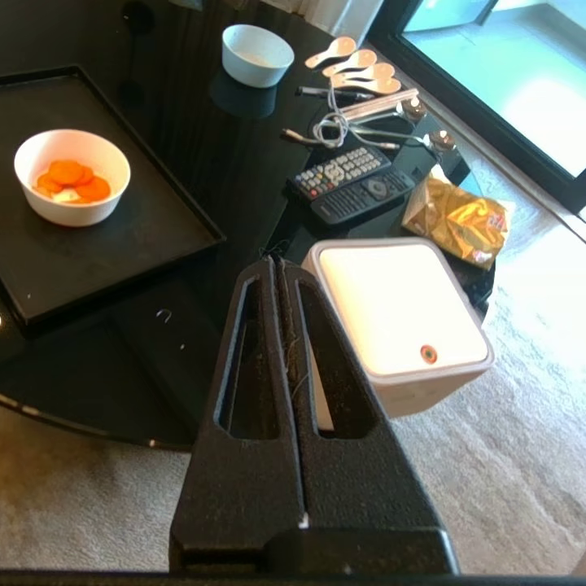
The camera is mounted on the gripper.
The physical width of the white deep bowl at (76, 145) comes out to 0.120 m.
Between the white boxy rounded-corner container and the white deep bowl at (76, 145), the object deeper in the scene is the white deep bowl.
